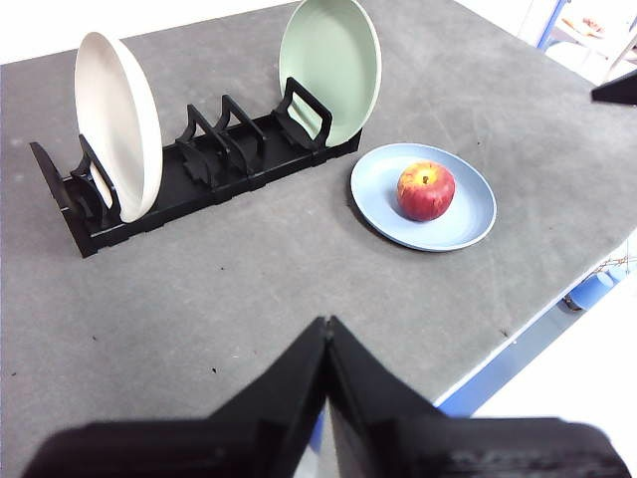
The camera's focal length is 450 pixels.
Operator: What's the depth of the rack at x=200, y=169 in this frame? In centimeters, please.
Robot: The camera is 59.1 cm from the rack at x=200, y=169.
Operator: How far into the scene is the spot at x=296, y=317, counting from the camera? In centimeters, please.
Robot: I'd say 49.5 cm.
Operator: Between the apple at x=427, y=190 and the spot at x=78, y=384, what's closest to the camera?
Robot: Closer: the spot at x=78, y=384
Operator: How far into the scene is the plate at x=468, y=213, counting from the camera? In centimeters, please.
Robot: 62.0 cm, roughly.
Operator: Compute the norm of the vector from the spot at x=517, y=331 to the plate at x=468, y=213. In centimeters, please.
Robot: 17.5 cm or so.
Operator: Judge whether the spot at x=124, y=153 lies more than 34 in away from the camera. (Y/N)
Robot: N
